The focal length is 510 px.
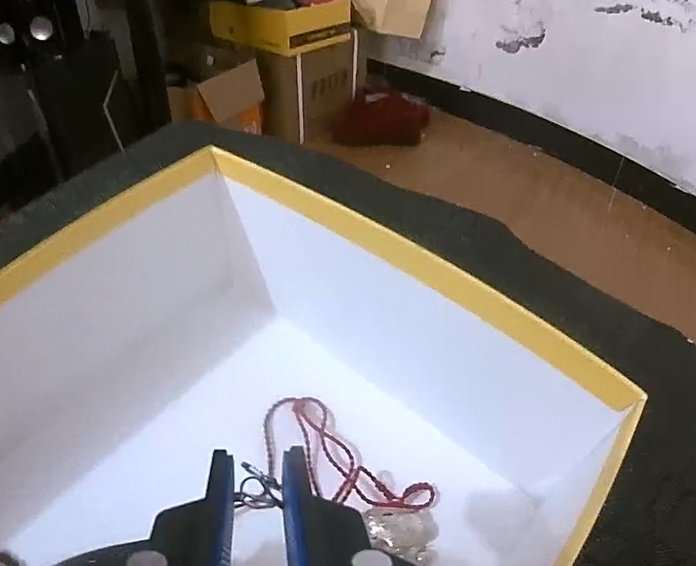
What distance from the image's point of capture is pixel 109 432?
247 millimetres

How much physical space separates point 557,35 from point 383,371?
1299 mm

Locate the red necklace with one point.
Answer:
(339, 453)

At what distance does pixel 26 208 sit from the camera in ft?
1.281

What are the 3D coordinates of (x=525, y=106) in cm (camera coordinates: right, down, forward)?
(53.4, -52.1, 137.5)

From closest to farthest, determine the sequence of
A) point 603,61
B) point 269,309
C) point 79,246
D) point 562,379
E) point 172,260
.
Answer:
point 562,379
point 79,246
point 172,260
point 269,309
point 603,61

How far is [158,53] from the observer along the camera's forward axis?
0.784 metres

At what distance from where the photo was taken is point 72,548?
0.198 m

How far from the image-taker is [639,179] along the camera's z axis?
49.86 inches

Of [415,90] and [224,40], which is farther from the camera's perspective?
[415,90]

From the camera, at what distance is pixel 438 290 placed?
212 millimetres

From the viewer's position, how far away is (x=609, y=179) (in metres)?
1.325

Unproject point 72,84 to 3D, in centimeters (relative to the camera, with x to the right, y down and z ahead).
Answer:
(-49.2, -39.0, 79.9)

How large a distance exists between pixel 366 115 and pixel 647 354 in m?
1.129

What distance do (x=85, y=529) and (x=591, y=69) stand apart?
145.4cm

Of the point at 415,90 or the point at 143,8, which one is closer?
the point at 143,8

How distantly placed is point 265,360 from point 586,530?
20.4 cm

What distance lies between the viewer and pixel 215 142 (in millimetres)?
475
